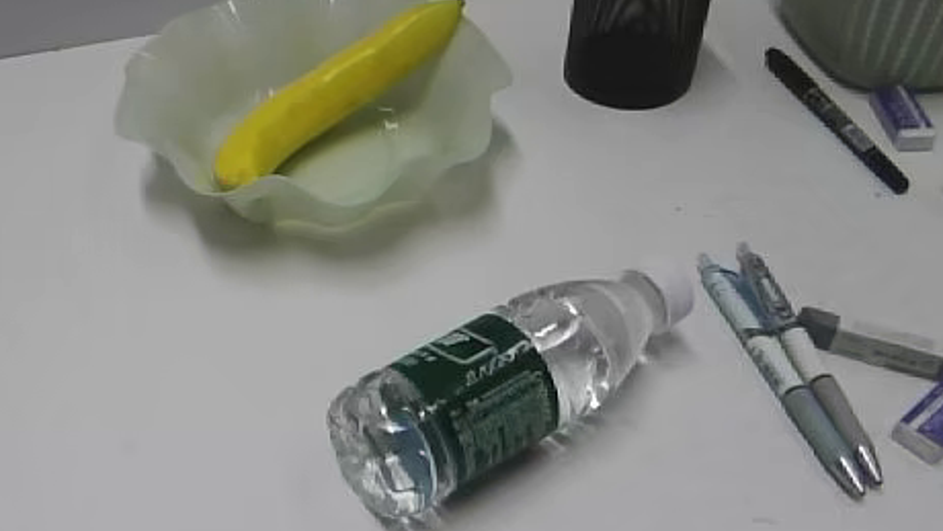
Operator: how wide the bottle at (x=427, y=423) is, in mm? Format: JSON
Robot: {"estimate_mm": 54}
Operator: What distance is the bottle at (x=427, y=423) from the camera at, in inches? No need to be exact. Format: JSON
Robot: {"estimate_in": 15}
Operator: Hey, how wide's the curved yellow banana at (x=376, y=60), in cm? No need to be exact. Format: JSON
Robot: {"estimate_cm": 3}
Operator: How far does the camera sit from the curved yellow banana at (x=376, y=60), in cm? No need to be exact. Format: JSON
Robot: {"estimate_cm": 56}
